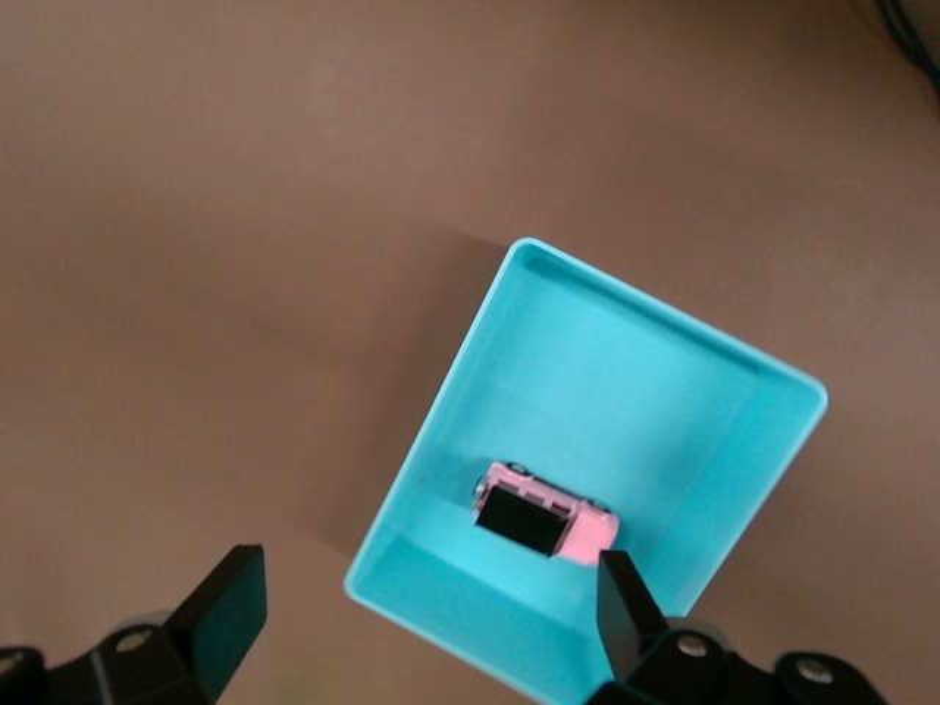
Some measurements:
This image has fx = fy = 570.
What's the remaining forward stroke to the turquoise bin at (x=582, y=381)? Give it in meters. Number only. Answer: 0.338
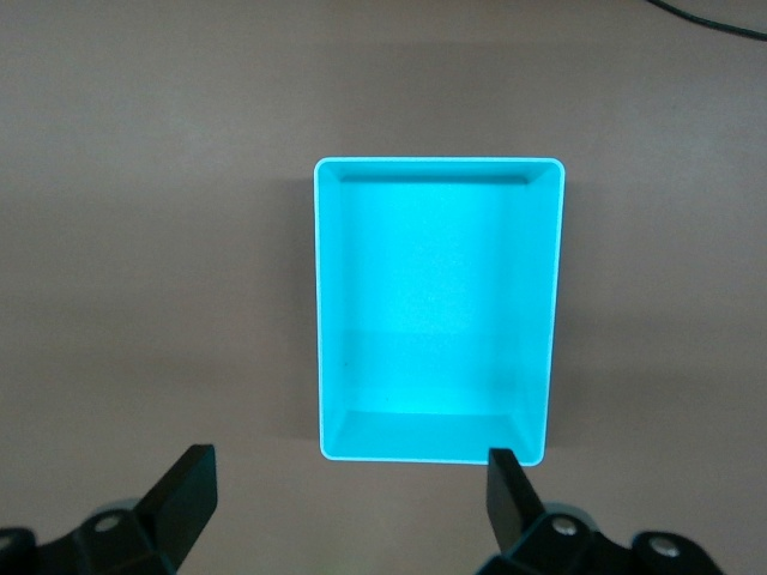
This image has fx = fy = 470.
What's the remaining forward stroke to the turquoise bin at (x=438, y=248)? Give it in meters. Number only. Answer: 0.401
